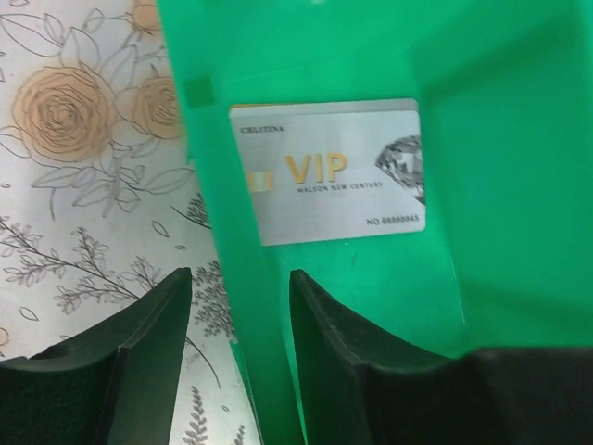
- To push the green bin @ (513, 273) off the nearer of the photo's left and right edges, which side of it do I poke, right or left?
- Left.
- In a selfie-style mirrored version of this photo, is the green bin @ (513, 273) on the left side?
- Yes.
